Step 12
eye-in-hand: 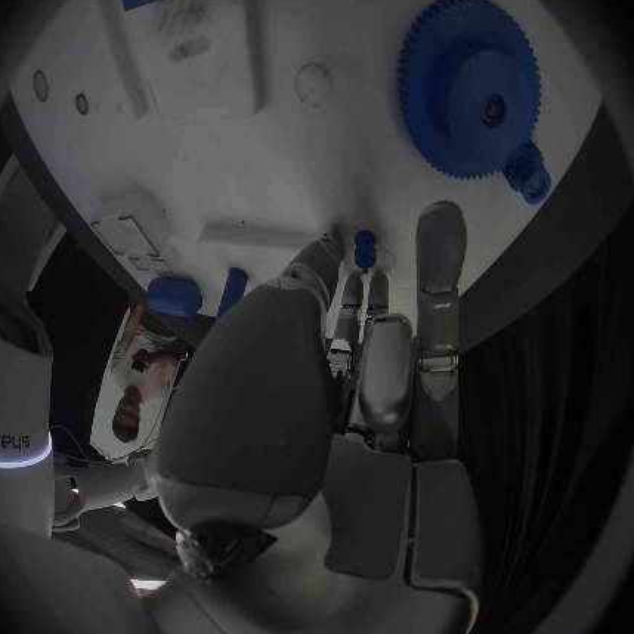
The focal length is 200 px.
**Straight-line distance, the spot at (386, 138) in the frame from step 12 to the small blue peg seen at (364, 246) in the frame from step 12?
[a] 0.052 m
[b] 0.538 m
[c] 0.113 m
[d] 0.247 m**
[a]

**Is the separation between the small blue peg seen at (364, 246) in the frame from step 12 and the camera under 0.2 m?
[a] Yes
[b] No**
[a]

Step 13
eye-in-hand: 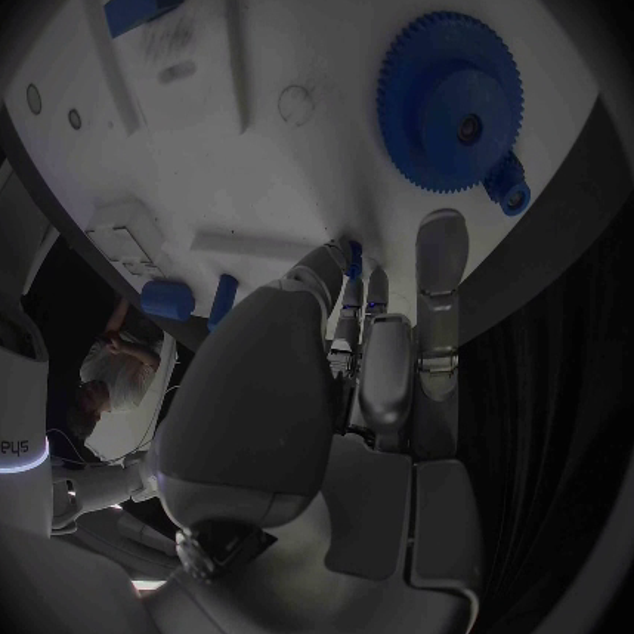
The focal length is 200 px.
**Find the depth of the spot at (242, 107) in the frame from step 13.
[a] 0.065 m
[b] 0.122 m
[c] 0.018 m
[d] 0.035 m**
[a]

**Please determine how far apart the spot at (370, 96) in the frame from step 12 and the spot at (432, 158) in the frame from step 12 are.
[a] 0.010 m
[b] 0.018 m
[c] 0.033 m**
[c]

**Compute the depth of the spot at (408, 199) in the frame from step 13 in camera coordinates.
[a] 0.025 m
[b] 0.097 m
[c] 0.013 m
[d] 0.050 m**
[b]

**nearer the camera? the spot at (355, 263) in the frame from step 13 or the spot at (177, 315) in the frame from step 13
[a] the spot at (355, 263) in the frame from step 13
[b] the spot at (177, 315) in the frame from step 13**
[a]

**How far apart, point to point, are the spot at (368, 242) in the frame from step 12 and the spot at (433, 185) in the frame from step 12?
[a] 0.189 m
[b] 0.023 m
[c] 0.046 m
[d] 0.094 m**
[c]

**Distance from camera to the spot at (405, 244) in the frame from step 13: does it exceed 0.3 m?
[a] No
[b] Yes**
[a]

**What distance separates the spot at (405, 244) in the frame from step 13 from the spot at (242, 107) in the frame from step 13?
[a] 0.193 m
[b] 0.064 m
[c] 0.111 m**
[c]

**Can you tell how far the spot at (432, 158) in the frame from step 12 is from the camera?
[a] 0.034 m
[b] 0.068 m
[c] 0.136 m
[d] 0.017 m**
[b]

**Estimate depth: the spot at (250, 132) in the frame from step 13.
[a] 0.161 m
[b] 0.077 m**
[b]

